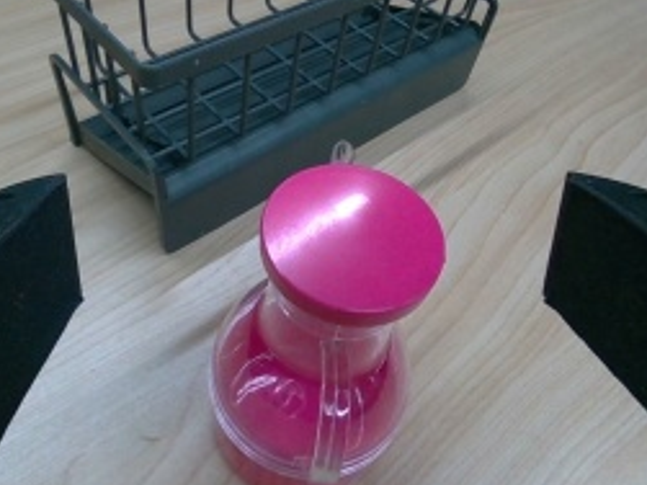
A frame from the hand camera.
**Question:** If the picture were flipped upside down, would the pink bottle near (308, 365) be above the round pink lid?
**Answer:** yes

**Question:** If y grows downward from the top of the photo, does the pink bottle near (308, 365) have a smaller y than the round pink lid?
**Answer:** no

